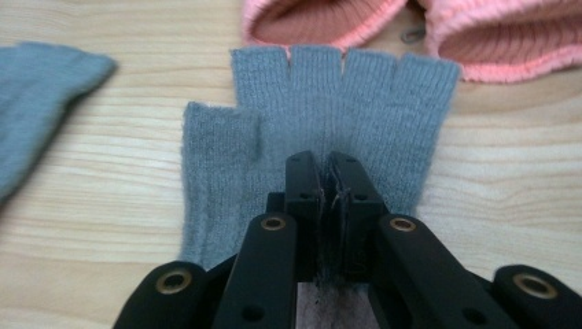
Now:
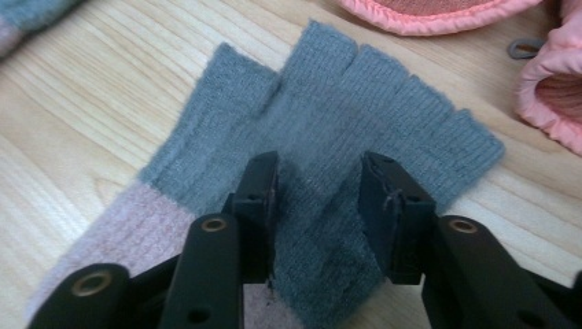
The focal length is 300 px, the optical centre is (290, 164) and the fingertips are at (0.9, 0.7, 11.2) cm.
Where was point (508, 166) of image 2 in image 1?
[455, 105]
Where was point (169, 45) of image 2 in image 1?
[148, 150]
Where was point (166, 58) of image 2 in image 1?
[150, 160]
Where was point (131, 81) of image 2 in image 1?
[127, 194]
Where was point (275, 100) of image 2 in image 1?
[260, 136]
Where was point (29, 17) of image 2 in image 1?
[2, 184]
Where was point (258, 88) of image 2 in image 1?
[244, 131]
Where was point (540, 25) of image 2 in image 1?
[410, 17]
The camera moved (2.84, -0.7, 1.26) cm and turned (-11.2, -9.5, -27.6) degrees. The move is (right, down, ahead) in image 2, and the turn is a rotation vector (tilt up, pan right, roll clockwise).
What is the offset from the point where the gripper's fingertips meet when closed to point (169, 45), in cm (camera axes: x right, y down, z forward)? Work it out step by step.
Same point in image 1: (148, 150)
Lens distortion: small
Without the rotation = (148, 150) rotated by (11.2, 9.5, 27.6) degrees = (234, 42)
Disparity in x = 234 - 169 = 65 px
Pixels from centre = 234 - 290 = -56 px
Depth = (focal length * move right - pixels from centre * move ahead) / disparity = (300 * 2.84 - (-56) * 1.26) / 65 = (852 - (-70.56)) / 65 = 922.56 / 65 = 14.2 cm
Right of the camera = (x - centre x) * depth / focal length = (169 - 290) * 14.2 / 300 = -5.7 cm
Down from the camera = (y - centre y) * depth / focal length = (45 - 164) * 14.2 / 300 = -5.6 cm
From the fingertips = (right, down, depth) - fingertips = (-5.7, -5.6, 14.2) - (0.9, 0.7, 11.2) = (-6.6, -6.3, 3.0) cm
Between the fingers? no
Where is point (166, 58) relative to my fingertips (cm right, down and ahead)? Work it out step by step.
Same point in image 1: (150, 160)
Lens distortion: small
Without the rotation = (150, 160) rotated by (11.2, 9.5, 27.6) degrees = (232, 52)
Disparity in x = 232 - 166 = 66 px
Pixels from centre = 232 - 290 = -58 px
Depth = (focal length * move right - pixels from centre * move ahead) / disparity = (300 * 2.84 - (-58) * 1.26) / 66 = (852 - (-73.08)) / 66 = 925.08 / 66 = 14.0 cm
Right of the camera = (x - centre x) * depth / focal length = (166 - 290) * 14.0 / 300 = -5.8 cm
Down from the camera = (y - centre y) * depth / focal length = (58 - 164) * 14.0 / 300 = -4.9 cm
From the fingertips = (right, down, depth) - fingertips = (-5.8, -4.9, 14.0) - (0.9, 0.7, 11.2) = (-6.7, -5.6, 2.8) cm
Between the fingers? no
